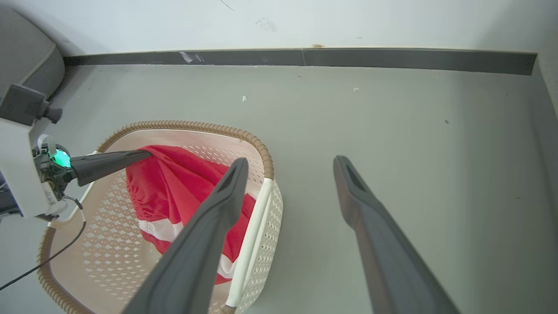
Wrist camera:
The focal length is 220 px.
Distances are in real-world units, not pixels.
the spot at <227, 100> / the spot at <454, 213> distance:
18 inches.
the spot at <227, 100> distance from viewpoint:
20 inches.
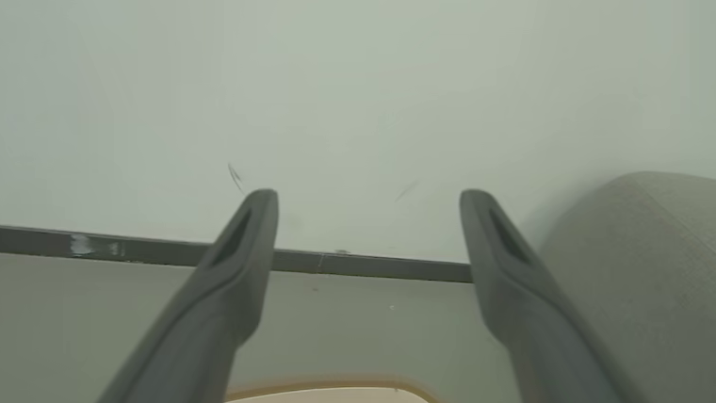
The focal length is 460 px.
the spot at <577, 387> / the spot at <447, 252> distance:
30 inches.
the spot at <310, 113> distance from viewpoint:
23 inches.
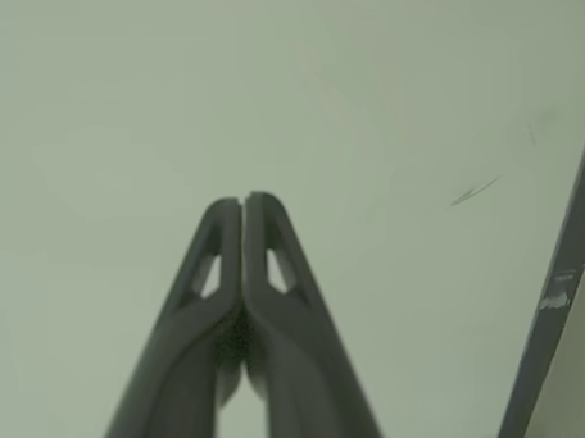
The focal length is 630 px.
the spot at <185, 213> / the spot at <78, 219> distance:
4 inches.
the spot at <78, 219> distance from viewpoint:
24 inches.
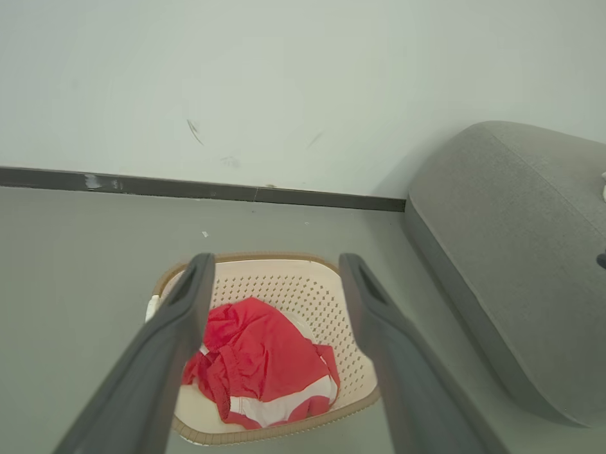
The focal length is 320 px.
the spot at <212, 73> / the spot at <38, 395> distance:
21 inches.
the spot at <99, 256> distance from viewpoint:
21 inches.
